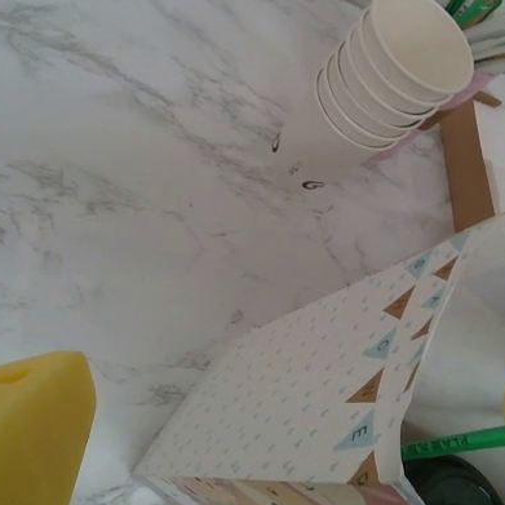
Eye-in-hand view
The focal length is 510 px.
the gift bag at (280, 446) along-axis offset from the jaw tips (cm):
5.2
claw alignment to the gift bag (cm; positive means right and down):
-0.7, 8.7
the cup at (424, 53) forward distance from tips along the tool axis (cm):
30.7
TCP lateral offset to the cup at (424, 53) (cm; use signs: + is right):
8.6
